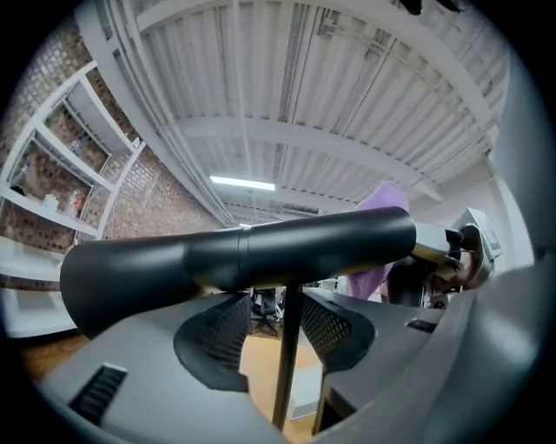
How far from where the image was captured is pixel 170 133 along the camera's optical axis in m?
1.413

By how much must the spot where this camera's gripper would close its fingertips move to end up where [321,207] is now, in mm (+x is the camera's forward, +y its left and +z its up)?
(3072, -1111, 340)

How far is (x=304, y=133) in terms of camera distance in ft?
5.268

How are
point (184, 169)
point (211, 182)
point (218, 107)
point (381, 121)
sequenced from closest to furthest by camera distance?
point (381, 121) → point (218, 107) → point (184, 169) → point (211, 182)

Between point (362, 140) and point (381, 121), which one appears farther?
point (362, 140)

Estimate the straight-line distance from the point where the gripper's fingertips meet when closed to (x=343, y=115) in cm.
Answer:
203.7

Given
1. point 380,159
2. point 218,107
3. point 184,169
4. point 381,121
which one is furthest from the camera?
point 184,169

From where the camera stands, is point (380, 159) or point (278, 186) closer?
point (380, 159)

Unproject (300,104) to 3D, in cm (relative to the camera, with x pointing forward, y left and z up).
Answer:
(132.1, -29.9, 144.5)

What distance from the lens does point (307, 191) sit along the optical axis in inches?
124.05

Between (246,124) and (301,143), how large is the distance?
817mm

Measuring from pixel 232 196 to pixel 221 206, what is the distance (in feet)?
1.588

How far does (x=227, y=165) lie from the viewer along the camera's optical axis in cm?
263.6

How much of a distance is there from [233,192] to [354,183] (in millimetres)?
3182

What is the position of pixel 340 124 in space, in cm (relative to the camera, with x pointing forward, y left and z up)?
(145.1, -88.1, 129.6)

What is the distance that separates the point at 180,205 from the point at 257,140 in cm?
212.8

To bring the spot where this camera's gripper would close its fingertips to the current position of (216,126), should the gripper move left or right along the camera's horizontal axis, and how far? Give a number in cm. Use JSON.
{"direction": "left", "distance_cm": 85.1}

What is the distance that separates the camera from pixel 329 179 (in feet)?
8.456

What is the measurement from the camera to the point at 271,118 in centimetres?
157.3

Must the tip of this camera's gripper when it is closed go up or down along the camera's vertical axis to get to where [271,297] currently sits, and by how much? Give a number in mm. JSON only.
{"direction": "down", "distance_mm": 1112}

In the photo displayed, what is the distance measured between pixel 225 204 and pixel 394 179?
16.286ft

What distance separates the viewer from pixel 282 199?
10.452 ft

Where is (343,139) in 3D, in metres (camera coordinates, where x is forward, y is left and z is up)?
(1.614, -0.979, 1.169)

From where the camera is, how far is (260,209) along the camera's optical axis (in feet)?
14.884

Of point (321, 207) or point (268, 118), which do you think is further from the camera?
point (321, 207)

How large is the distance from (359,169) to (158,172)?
11.812ft

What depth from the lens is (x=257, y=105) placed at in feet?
4.594
